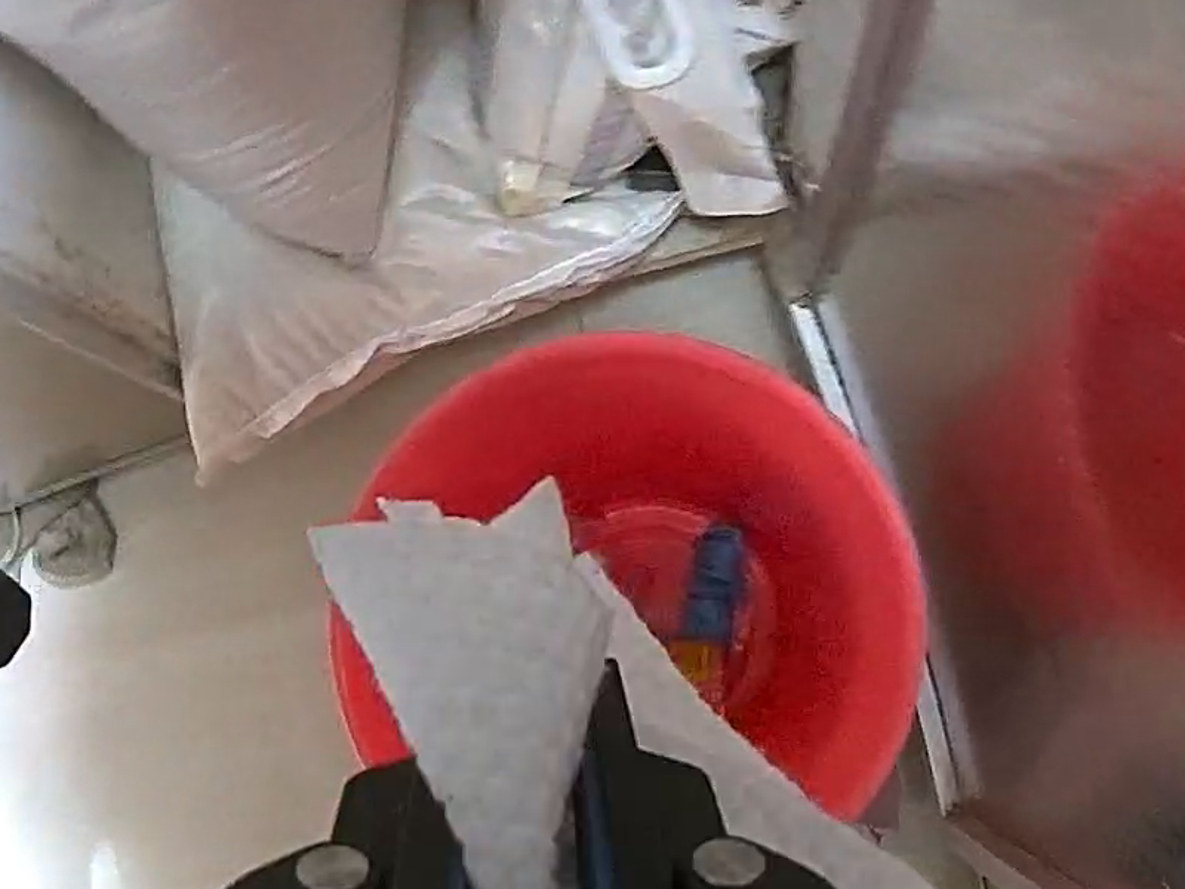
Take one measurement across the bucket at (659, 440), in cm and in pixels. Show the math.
Physical span ≈ 19.2 cm
Edge pixels: (465, 381), (921, 666)
Apparent span = √((921 − 465)² + (666 − 381)²) = 538 px
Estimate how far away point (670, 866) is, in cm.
7.8
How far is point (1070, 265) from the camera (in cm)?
19.9
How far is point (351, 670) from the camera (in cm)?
32.2
